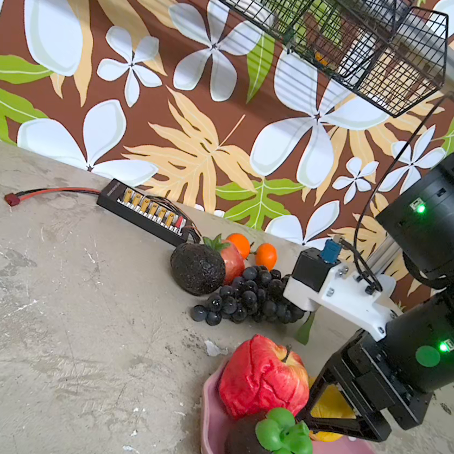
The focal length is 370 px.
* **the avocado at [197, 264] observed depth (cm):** 42.8
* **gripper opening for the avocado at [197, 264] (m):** 0.066
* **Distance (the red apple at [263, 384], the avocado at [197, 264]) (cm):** 17.1
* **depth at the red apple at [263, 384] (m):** 0.294
